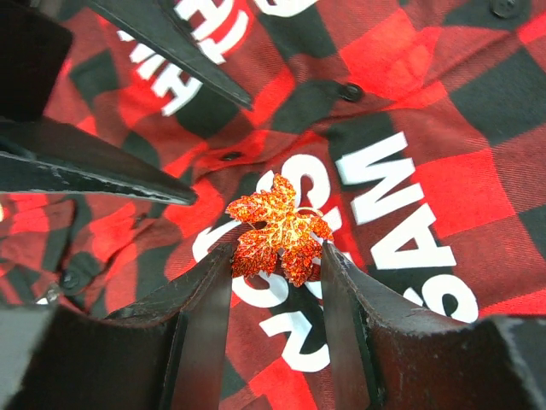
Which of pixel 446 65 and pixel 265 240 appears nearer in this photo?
pixel 265 240

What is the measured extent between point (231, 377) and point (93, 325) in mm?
58

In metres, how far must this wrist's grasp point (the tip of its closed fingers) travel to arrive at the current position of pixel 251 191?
0.059

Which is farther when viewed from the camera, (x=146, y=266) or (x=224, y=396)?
(x=146, y=266)

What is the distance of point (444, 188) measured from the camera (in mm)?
169

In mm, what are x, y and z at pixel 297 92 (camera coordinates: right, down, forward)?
(10, -64, 184)

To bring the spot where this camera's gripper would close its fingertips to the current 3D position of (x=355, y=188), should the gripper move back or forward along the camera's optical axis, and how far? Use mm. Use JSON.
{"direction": "forward", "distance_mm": 32}

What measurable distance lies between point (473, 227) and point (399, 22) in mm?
112

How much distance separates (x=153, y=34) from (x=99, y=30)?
180mm

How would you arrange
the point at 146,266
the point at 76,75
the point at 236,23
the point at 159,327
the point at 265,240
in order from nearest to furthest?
1. the point at 159,327
2. the point at 265,240
3. the point at 236,23
4. the point at 146,266
5. the point at 76,75

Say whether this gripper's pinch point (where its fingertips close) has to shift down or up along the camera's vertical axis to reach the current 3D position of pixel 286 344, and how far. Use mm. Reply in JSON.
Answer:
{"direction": "down", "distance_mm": 62}

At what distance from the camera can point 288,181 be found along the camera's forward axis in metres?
0.145

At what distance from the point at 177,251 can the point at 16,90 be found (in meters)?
0.123

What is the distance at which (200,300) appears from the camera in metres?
0.084

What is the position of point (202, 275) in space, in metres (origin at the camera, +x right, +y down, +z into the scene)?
(-0.024, 0.020, 0.102)

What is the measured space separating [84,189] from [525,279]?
0.199 meters

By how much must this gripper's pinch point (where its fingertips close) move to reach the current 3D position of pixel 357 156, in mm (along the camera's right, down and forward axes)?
(43, -47, 31)

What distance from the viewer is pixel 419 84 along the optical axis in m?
0.172

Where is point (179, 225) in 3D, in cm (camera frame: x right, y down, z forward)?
(-6.6, 1.0, 22.1)

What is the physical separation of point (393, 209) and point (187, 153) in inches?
5.37

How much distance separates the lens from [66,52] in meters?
0.146

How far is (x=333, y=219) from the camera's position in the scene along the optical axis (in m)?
0.185

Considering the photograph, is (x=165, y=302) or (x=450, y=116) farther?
(x=450, y=116)

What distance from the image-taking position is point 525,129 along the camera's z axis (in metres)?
0.156

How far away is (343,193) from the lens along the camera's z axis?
0.603 feet

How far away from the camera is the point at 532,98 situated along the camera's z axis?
155 millimetres

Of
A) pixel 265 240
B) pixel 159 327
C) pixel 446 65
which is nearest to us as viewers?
pixel 159 327
